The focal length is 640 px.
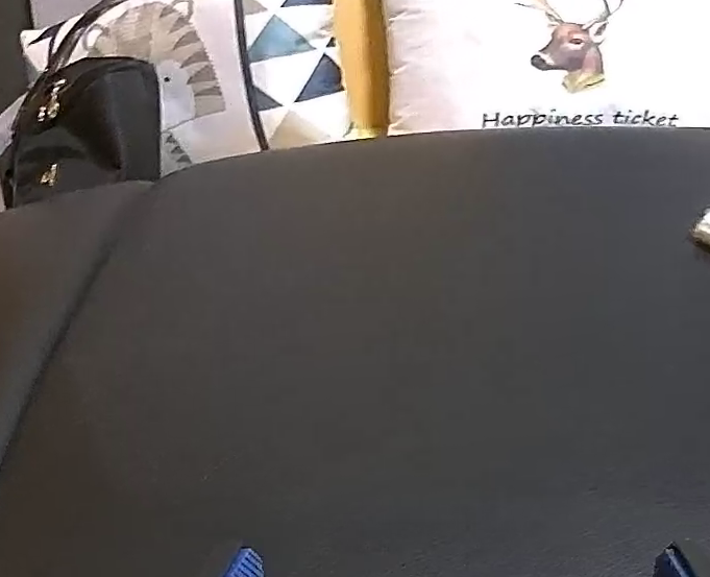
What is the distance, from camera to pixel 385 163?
18.36 inches

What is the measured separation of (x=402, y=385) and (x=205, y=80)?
0.69 meters

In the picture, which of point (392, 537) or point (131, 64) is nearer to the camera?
point (392, 537)

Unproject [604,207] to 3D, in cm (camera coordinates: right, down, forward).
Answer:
(15.0, -5.3, 37.5)

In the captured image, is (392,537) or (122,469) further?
(122,469)

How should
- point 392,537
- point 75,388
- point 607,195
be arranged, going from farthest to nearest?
1. point 607,195
2. point 75,388
3. point 392,537

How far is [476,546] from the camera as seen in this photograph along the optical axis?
21.4cm

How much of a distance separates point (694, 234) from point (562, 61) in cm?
52.7

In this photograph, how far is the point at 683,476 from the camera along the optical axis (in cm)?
21.7

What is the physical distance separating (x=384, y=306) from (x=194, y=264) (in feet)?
0.46

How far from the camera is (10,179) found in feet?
2.98

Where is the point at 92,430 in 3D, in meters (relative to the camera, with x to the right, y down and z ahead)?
(-0.134, 0.066, 0.301)

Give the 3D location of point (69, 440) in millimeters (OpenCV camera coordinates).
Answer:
(-147, 71, 299)

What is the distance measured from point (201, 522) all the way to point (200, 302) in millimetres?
153

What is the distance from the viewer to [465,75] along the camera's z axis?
814 millimetres

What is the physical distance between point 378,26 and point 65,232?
581mm

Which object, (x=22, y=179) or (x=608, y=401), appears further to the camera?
(x=22, y=179)

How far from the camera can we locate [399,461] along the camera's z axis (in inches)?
9.91

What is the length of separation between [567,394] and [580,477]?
0.04 meters

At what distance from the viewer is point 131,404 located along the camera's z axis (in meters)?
0.31

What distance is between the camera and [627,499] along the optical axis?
0.21 meters

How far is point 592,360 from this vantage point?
27.6cm

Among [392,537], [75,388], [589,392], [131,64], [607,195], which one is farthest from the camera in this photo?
[131,64]
